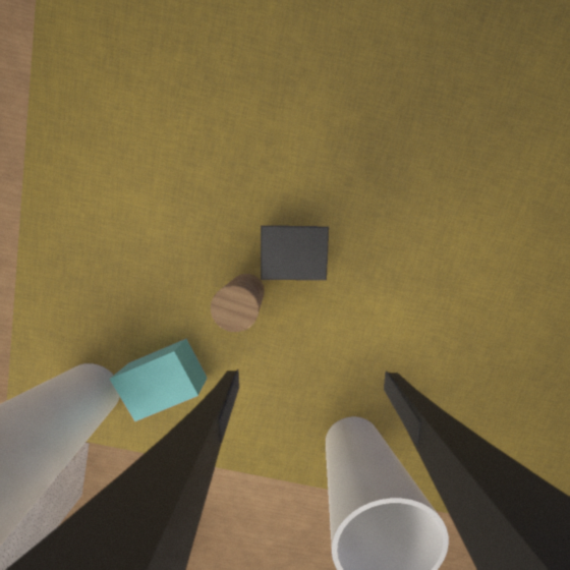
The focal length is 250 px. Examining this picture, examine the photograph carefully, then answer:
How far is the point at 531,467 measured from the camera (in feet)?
0.758

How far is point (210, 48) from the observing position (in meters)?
0.170

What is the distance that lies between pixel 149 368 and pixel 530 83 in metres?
0.335

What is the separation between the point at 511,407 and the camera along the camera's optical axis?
220 millimetres

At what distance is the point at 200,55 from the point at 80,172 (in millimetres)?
116

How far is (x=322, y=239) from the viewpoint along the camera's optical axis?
0.159 m

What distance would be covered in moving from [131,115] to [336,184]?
15.0 cm

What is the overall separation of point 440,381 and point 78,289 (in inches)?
11.84

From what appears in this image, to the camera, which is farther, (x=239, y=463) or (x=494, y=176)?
(x=239, y=463)

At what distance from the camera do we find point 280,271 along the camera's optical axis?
16.2 cm

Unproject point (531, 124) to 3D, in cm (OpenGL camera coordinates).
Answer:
(17.6, 11.4, -18.1)

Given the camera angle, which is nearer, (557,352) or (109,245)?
(109,245)

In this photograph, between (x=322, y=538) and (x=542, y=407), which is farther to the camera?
(x=322, y=538)

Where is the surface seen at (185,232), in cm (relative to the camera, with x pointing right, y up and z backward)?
(-7.4, 3.9, -19.0)

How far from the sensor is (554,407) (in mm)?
221

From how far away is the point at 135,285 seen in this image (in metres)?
0.196

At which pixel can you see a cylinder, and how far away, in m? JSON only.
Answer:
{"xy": [238, 303], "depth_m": 0.145}

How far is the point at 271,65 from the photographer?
172 millimetres

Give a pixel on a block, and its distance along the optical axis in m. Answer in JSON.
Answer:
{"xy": [294, 252], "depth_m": 0.160}

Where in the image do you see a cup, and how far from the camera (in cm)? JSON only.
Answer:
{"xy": [384, 525], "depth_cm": 17.9}
